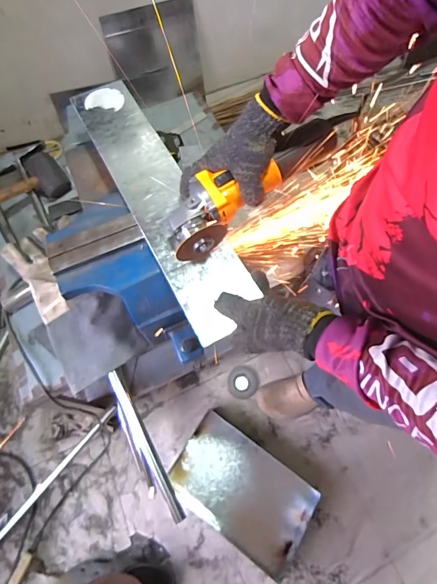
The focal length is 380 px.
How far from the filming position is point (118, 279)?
538 millimetres

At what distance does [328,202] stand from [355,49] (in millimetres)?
283

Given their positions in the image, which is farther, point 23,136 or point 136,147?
point 23,136

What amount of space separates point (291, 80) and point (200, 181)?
0.169m

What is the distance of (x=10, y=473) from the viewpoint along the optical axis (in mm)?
1166

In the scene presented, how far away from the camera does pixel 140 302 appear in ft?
1.814

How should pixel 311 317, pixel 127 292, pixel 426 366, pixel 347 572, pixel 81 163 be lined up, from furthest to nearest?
pixel 347 572
pixel 81 163
pixel 127 292
pixel 311 317
pixel 426 366

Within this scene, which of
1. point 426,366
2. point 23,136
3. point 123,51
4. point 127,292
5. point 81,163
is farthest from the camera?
point 23,136

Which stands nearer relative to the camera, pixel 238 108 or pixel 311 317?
pixel 311 317

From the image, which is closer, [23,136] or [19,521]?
[19,521]

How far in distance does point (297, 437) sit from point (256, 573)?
32.9 centimetres

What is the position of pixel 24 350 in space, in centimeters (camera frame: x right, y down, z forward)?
(-36.7, 10.2, 74.8)

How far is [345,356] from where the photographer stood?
398 mm

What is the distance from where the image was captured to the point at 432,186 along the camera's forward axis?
23.4cm

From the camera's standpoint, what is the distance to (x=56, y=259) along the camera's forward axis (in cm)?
52.7

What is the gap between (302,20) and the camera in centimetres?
151.4

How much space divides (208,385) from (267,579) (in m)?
0.482

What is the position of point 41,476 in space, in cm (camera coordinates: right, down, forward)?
(-48.9, 49.1, 115.4)

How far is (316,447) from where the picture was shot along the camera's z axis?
1186mm

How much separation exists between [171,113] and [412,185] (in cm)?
83.1

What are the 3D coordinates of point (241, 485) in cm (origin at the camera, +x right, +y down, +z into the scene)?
(6.5, 51.9, 115.8)

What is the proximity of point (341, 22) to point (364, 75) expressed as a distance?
6.8 centimetres

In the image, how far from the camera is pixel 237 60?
5.274 feet
